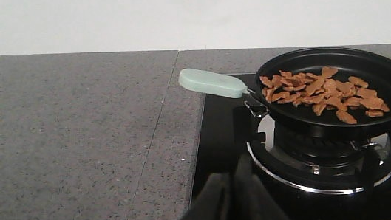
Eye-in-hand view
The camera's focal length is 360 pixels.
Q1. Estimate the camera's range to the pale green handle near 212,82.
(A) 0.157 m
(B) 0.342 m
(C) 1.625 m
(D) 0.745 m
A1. (B) 0.342 m

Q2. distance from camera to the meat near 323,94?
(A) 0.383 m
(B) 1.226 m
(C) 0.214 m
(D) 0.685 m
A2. (A) 0.383 m

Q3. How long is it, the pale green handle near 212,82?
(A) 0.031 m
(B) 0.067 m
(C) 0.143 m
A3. (B) 0.067 m

